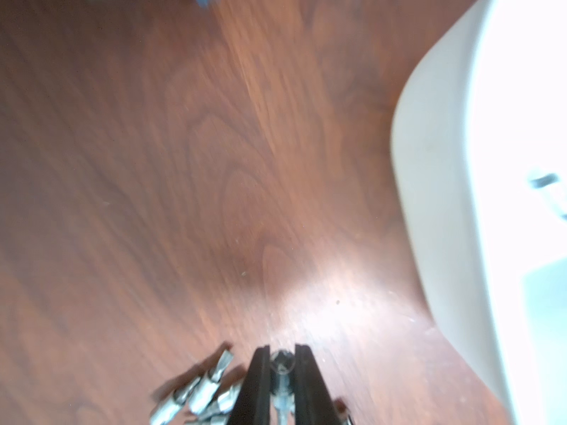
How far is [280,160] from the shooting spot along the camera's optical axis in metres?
0.119

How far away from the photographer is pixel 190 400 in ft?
0.438

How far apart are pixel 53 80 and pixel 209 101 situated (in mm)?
73

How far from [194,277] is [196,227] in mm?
26

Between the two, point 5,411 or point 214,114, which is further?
point 5,411

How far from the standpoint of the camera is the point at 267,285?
0.128 m

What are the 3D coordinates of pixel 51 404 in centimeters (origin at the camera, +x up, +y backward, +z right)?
(-10.7, -13.9, -13.8)

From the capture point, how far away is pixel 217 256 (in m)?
0.126

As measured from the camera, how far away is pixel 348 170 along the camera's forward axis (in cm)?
12.0

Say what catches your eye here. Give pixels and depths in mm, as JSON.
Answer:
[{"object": "table", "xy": [132, 185], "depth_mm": 121}]

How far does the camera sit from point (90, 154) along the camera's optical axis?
118 millimetres

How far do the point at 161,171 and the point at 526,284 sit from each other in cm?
19.6

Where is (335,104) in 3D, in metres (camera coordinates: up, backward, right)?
(0.048, -0.116, 0.025)

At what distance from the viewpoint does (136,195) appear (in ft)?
0.398

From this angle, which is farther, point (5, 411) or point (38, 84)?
point (5, 411)

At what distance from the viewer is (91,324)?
13.1 cm

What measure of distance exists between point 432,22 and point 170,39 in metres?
0.120
